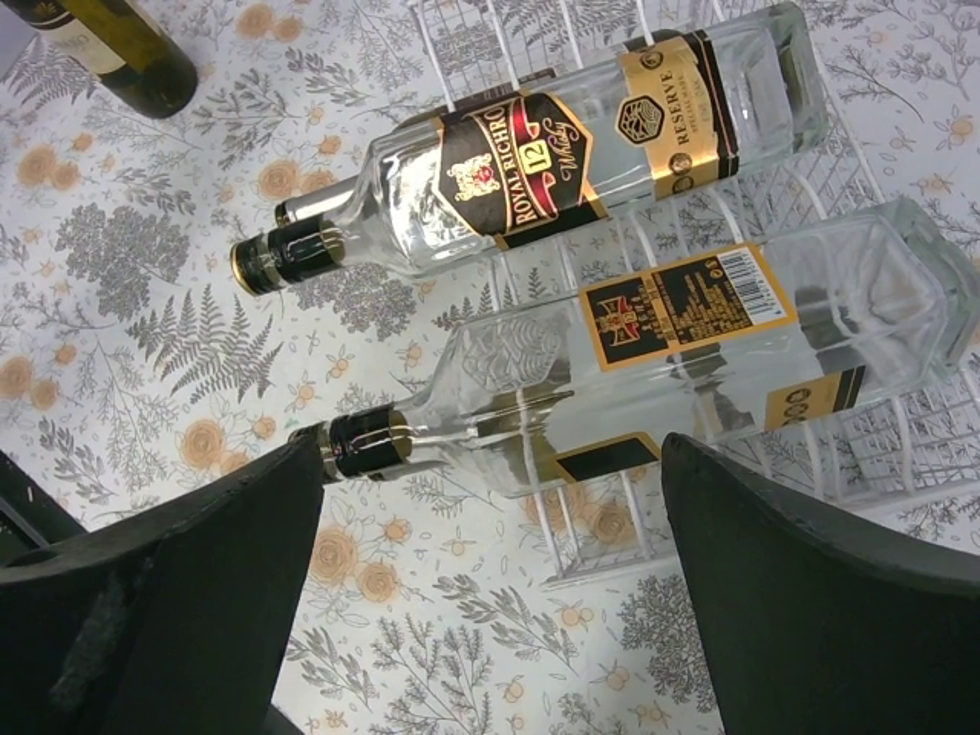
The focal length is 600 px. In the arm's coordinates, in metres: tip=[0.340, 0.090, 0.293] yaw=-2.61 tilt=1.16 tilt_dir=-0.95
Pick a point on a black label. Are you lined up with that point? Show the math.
Black label: at (515, 153)
Going straight down, the gripper lands at: (544, 490)
Offset right in the image ≈ -0.004 m
Offset up in the image ≈ 0.138 m
Image right, in the arm's axes = (cos(yaw), sin(yaw)) = (cos(-2.61), sin(-2.61)) = (-0.862, -0.507)
Image up, in the arm's axes = (-sin(yaw), cos(yaw)) = (0.507, -0.862)
Move = offset right × image right + offset up × image up = -0.004 × (-0.862, -0.507) + 0.138 × (0.507, -0.862) = (0.073, -0.117) m
Target = tip + move = (0.340, 0.090) + (0.073, -0.117) = (0.413, -0.027) m
Length of the move = √(0.073² + (-0.117)²) = 0.138 m
Lined up (within 0.02 m)? 0.138 ≥ 0.02, so no
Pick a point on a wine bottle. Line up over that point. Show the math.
Wine bottle: at (835, 314)
Going straight down, the gripper lands at: (544, 490)
Offset right in the image ≈ 0.112 m
Offset up in the image ≈ 0.056 m
Image right, in the arm's axes = (cos(yaw), sin(yaw)) = (cos(-2.61), sin(-2.61)) = (-0.862, -0.507)
Image up, in the arm's axes = (-sin(yaw), cos(yaw)) = (0.507, -0.862)
Move = offset right × image right + offset up × image up = 0.112 × (-0.862, -0.507) + 0.056 × (0.507, -0.862) = (-0.068, -0.105) m
Target = tip + move = (0.340, 0.090) + (-0.068, -0.105) = (0.272, -0.015) m
Length of the move = √((-0.068)² + (-0.105)²) = 0.125 m
Lined up already (within 0.02 m)? 0.125 ≥ 0.02, so no
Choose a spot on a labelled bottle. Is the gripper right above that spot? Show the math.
Labelled bottle: at (699, 107)
Going straight down, the gripper lands at: (544, 490)
Offset right in the image ≈ 0.073 m
Offset up in the image ≈ 0.151 m
Image right, in the arm's axes = (cos(yaw), sin(yaw)) = (cos(-2.61), sin(-2.61)) = (-0.862, -0.507)
Image up, in the arm's axes = (-sin(yaw), cos(yaw)) = (0.507, -0.862)
Move = offset right × image right + offset up × image up = 0.073 × (-0.862, -0.507) + 0.151 × (0.507, -0.862) = (0.014, -0.167) m
Target = tip + move = (0.340, 0.090) + (0.014, -0.167) = (0.354, -0.077) m
Length of the move = √(0.014² + (-0.167)²) = 0.168 m
Lined up (within 0.02 m)? 0.168 ≥ 0.02, so no
